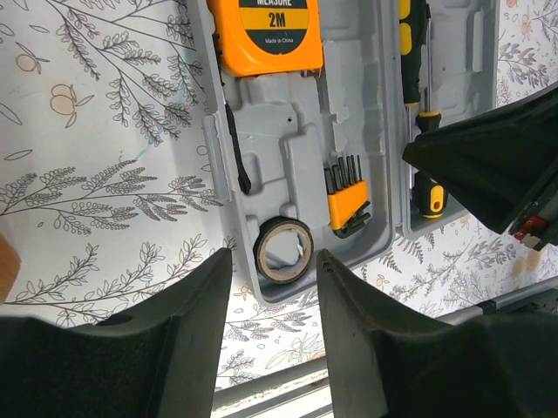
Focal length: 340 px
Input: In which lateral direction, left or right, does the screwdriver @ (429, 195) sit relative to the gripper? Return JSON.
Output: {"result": "right"}
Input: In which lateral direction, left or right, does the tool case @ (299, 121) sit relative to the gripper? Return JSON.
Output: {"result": "right"}
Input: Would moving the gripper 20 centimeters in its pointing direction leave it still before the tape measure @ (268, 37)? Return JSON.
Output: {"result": false}
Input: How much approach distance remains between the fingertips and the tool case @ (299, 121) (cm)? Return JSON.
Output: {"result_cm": 9.2}
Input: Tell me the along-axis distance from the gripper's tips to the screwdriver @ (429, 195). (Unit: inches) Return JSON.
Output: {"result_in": 4.0}
